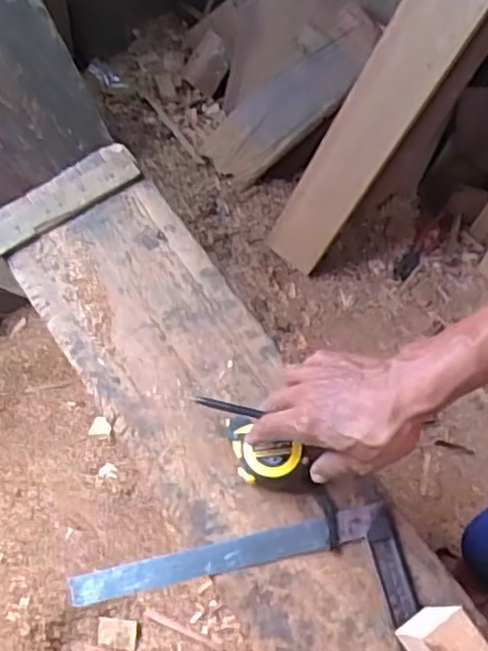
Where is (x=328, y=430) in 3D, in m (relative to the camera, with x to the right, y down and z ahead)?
(0.065, 0.082, 0.543)

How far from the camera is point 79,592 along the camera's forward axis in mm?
639

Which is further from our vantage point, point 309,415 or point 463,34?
point 463,34

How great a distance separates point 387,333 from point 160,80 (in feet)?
2.519

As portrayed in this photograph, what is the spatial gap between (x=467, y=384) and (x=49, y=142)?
98.8 centimetres

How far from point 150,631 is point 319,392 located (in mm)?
455

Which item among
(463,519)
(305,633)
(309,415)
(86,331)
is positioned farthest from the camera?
(463,519)

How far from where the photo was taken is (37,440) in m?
1.097

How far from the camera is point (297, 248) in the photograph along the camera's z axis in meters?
1.392

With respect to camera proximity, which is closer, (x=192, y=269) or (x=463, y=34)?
(x=192, y=269)

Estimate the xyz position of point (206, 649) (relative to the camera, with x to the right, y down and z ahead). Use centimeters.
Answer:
(-4.3, 37.8, 79.5)

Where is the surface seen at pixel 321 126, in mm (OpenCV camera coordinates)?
(149, -386, 1387)

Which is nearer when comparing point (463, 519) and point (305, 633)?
point (305, 633)

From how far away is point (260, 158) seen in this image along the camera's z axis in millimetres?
1442

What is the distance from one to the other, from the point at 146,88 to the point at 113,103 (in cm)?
10.4

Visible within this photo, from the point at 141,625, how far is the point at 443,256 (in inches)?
37.49

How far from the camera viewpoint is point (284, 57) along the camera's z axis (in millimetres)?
1485

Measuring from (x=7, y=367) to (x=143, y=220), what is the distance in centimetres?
53.4

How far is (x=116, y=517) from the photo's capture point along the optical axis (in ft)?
3.064

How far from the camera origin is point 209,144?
1.471 m

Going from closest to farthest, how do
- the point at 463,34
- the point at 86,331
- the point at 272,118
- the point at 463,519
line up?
1. the point at 86,331
2. the point at 463,34
3. the point at 463,519
4. the point at 272,118

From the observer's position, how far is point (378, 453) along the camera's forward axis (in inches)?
20.72

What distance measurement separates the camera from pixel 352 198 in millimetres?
1325
